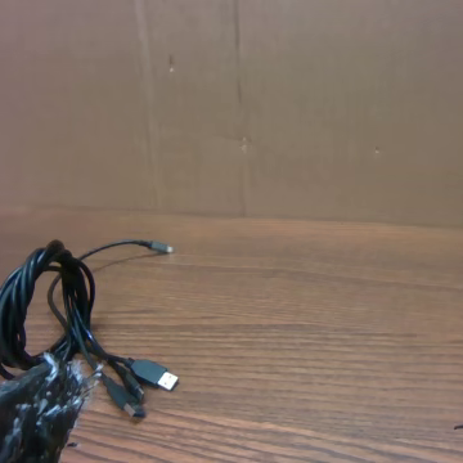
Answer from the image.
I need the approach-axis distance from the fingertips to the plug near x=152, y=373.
18.9 cm

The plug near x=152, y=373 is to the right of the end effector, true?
No

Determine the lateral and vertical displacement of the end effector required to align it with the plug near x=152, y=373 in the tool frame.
Left 11.4 cm and down 17.8 cm

